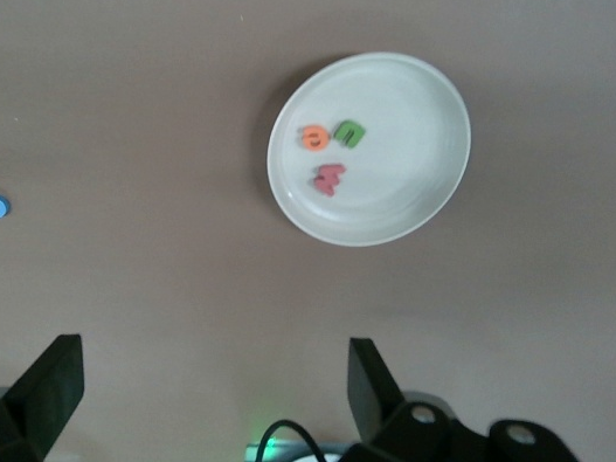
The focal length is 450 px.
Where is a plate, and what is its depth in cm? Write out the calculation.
Position in the image: (401, 151)
Edges: (294, 223), (442, 75)
Span in the image = √((442 - 294)² + (223 - 75)²) = 209 px
Real span ≈ 19.8 cm
Depth = focal length · real span / span in the image = 450 · 19.8 / 209 = 42.6 cm
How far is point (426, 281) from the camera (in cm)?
52.8
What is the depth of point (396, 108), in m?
0.44
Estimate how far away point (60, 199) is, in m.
0.48
